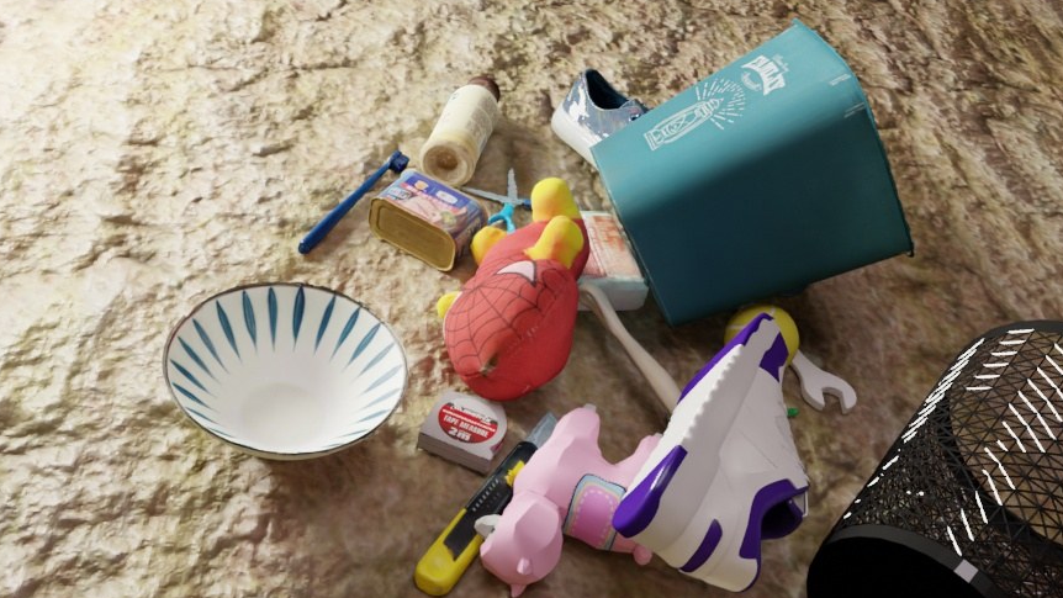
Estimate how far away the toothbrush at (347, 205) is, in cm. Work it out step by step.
Opposite edges: (299, 253), (405, 154)
Physical size across the line of sight ≈ 13.9 cm
Size in pixels = √((405 - 299)² + (253 - 154)²) = 145 px
Focal length ≈ 1130 px
Depth = focal length × physical size / size in pixels = 1130 × 13.9 / 145 = 108.3 cm
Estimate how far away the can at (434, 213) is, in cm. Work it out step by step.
Opposite edges: (373, 198), (466, 249)
Physical size across the line of sight ≈ 9.9 cm
Size in pixels = √((466 - 373)² + (249 - 198)²) = 106 px
Depth = focal length × physical size / size in pixels = 1130 × 9.9 / 106 = 105.5 cm
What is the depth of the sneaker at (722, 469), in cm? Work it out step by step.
Opposite edges: (778, 327), (651, 552)
Physical size across the line of sight ≈ 18.5 cm
Size in pixels = √((778 - 651)² + (552 - 327)²) = 258 px
Depth = focal length × physical size / size in pixels = 1130 × 18.5 / 258 = 81.0 cm
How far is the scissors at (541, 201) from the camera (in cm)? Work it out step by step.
Opposite edges: (461, 188), (580, 217)
Physical size across the line of sight ≈ 12.4 cm
Size in pixels = √((580 - 461)² + (217 - 188)²) = 122 px
Depth = focal length × physical size / size in pixels = 1130 × 12.4 / 122 = 114.9 cm
